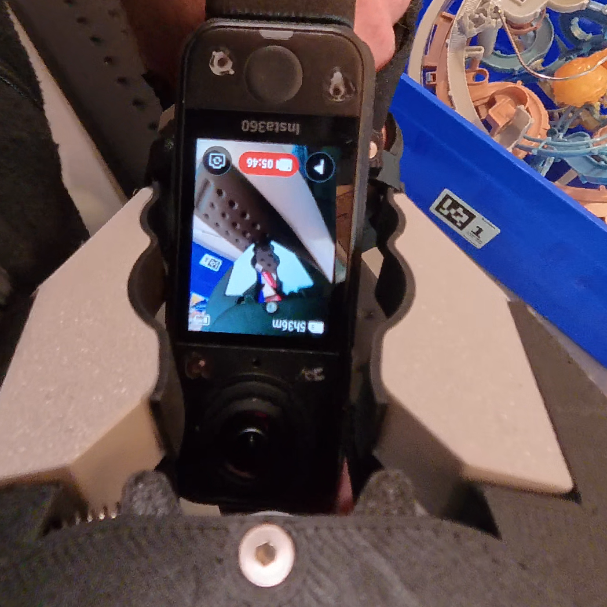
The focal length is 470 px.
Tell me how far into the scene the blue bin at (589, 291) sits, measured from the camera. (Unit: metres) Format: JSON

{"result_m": 0.265}

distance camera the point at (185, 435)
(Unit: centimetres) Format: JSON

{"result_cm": 11.4}

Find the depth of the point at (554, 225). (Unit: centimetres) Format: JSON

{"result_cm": 24.1}

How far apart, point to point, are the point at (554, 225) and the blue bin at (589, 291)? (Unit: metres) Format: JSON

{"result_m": 0.049}

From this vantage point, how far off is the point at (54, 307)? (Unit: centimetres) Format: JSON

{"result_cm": 8.4}

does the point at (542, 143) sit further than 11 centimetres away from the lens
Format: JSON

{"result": true}

